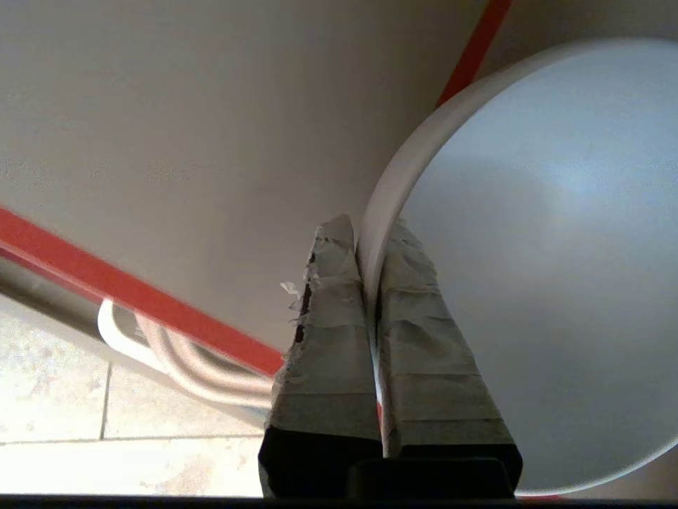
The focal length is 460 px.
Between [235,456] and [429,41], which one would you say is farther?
[235,456]

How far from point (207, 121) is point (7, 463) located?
59.8 centimetres

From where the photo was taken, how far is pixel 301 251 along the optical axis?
16.2cm

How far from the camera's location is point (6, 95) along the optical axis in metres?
0.125

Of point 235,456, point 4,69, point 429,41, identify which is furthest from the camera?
point 235,456

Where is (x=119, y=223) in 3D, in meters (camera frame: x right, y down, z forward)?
(-0.068, -0.010, 0.139)

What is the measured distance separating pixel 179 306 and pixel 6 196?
58 millimetres

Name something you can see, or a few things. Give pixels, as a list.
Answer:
- dish (586, 261)

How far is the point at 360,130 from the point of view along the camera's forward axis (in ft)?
0.554

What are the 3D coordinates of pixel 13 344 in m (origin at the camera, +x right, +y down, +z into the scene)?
(-0.391, 0.108, 0.529)

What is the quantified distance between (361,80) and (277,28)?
0.113ft

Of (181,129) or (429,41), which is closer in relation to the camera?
(181,129)

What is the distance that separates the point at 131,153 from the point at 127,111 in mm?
13

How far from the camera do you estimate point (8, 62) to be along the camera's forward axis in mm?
125

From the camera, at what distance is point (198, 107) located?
146 millimetres

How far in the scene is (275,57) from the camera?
0.510 ft

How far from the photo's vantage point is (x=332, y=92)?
0.537 feet

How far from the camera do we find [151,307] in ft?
0.468
